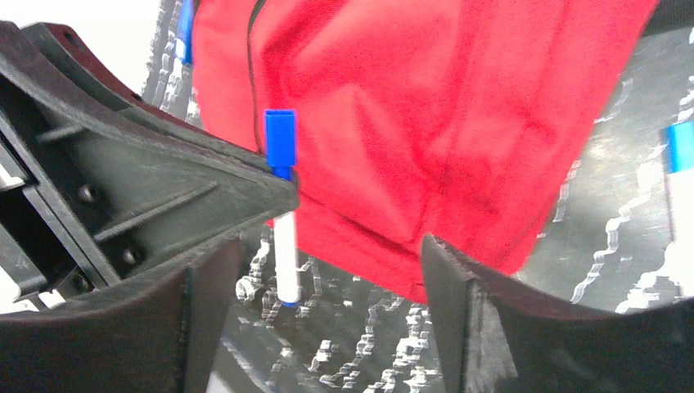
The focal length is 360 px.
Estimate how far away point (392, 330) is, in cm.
34.3
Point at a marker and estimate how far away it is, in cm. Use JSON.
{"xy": [678, 133], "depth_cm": 22.6}
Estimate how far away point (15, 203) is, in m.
0.124
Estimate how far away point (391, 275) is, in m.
0.267
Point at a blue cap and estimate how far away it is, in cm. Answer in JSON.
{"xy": [281, 119], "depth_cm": 15.0}
